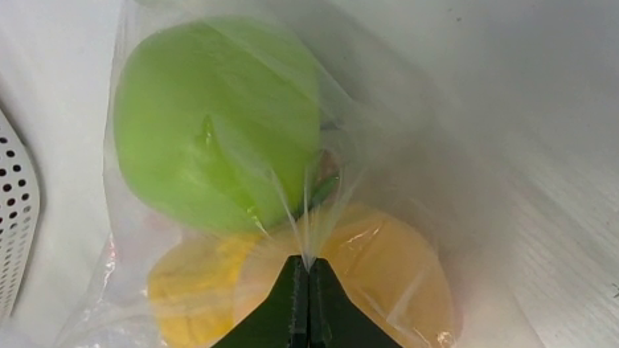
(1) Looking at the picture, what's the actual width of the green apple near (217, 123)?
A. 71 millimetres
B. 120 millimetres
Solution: A
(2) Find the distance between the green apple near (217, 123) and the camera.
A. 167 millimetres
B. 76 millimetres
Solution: A
